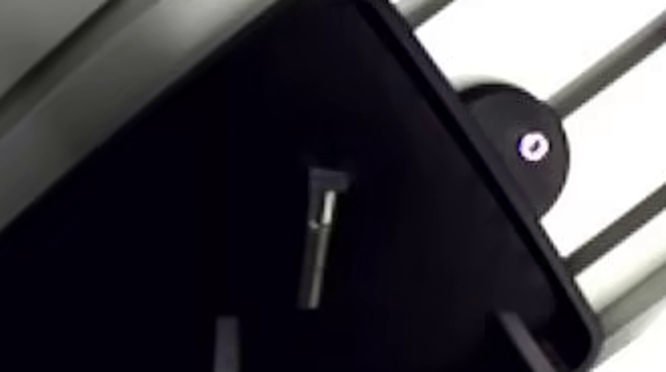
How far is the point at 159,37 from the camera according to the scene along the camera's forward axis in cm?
20.5

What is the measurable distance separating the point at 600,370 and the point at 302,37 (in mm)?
150

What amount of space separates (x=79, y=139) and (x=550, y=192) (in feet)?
0.453

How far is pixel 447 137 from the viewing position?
21.7 cm

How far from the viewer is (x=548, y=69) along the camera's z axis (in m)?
0.223

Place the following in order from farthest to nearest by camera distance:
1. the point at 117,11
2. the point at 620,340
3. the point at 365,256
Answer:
the point at 620,340, the point at 365,256, the point at 117,11

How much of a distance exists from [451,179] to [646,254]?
8.4cm

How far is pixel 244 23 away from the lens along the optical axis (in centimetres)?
20.7

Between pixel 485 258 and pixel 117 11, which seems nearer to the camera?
pixel 117 11

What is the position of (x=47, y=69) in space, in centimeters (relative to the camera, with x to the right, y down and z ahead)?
(-8.0, -3.5, 20.9)

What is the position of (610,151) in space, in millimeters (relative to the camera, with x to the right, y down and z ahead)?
(89, -12, 235)

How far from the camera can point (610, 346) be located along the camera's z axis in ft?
0.815

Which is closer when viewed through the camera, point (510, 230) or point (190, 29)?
point (190, 29)

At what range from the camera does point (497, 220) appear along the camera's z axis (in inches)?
8.99

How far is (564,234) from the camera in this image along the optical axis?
0.798 ft

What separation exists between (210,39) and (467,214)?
0.293 feet

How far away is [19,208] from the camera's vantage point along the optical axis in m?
0.216
